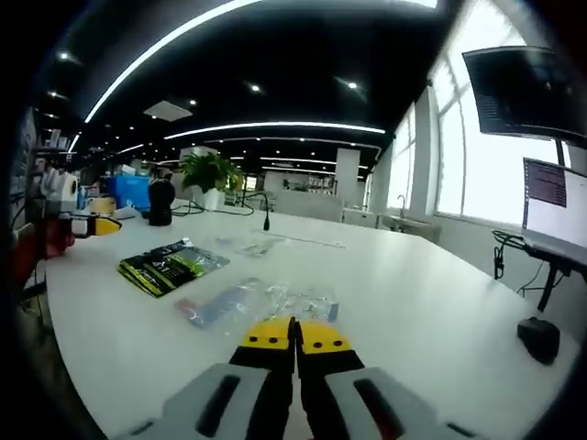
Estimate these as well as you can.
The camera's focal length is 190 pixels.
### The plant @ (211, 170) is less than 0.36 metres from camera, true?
No.

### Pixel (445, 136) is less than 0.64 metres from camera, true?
No.

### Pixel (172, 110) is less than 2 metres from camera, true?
No.

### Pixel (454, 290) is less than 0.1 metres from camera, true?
No.

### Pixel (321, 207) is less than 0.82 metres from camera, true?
No.

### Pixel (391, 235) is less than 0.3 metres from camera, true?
No.

